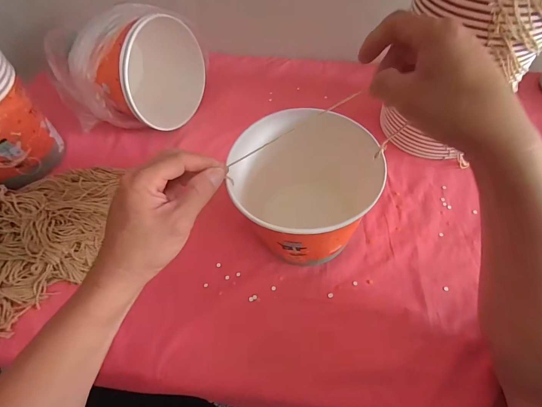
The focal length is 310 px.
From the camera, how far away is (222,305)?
1.270 ft

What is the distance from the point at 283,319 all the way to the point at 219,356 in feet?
0.277

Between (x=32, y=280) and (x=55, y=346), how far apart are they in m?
0.200

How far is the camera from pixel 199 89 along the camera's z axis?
55.7 centimetres

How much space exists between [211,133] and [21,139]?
261 mm

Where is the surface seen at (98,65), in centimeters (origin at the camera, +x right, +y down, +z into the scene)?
(-23.5, -19.0, 44.6)

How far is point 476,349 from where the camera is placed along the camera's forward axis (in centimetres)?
32.4

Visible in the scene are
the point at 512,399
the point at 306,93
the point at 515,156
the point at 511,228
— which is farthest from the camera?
the point at 306,93

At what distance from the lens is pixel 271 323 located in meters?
0.376

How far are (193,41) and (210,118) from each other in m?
0.124

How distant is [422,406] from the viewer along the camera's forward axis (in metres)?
0.313

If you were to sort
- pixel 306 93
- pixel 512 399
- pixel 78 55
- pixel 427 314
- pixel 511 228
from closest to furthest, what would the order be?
pixel 511 228 < pixel 512 399 < pixel 427 314 < pixel 78 55 < pixel 306 93

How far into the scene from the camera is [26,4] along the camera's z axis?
0.675 meters

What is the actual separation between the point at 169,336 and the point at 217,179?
0.675 ft

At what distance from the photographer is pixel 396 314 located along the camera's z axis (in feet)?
1.152

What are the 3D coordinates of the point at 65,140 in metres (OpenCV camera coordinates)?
(-0.345, -0.107, 0.555)

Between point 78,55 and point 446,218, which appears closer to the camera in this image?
point 446,218

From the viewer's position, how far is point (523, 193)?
8.07 inches

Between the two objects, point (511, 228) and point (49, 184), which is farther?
point (49, 184)

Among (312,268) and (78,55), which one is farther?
(78,55)

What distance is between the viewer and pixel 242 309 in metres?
0.383

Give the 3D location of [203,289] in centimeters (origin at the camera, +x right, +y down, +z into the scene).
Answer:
(-8.4, 10.9, 40.0)

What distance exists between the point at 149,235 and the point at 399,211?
326 millimetres
